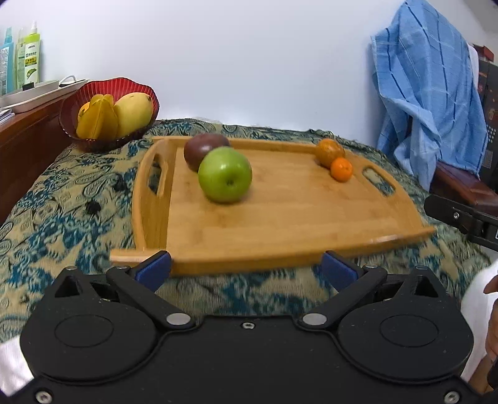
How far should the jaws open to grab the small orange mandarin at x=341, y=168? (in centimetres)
Around 3.8 cm, I'd say.
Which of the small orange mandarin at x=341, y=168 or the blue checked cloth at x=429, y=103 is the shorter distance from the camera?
Should be the small orange mandarin.
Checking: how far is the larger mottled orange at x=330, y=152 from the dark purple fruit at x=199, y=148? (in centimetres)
Approximately 20.5 cm.
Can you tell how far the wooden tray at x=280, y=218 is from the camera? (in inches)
It's roughly 9.8 in from the lens.
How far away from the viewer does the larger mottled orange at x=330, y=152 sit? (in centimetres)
Approximately 35.3 cm.
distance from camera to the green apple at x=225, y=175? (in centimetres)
About 23.0 cm from the camera.
